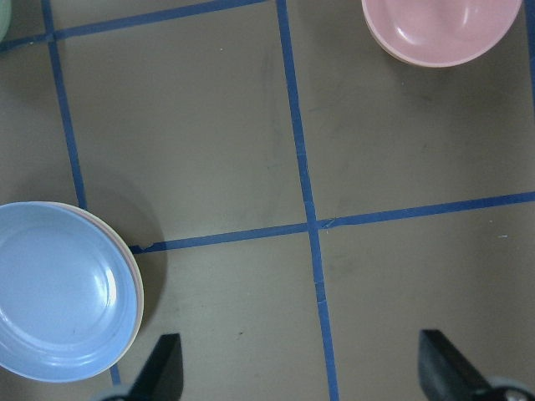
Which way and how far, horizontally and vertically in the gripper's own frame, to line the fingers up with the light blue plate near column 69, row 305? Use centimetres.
left: 23.8 centimetres, down: 8.7 centimetres

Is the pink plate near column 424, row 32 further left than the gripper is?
nope

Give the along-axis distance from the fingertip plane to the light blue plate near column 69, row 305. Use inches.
10.4 inches

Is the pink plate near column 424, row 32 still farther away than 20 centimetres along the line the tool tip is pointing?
yep

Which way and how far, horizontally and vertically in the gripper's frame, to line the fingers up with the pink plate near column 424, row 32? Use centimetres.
right: 13.7 centimetres, up: 19.9 centimetres

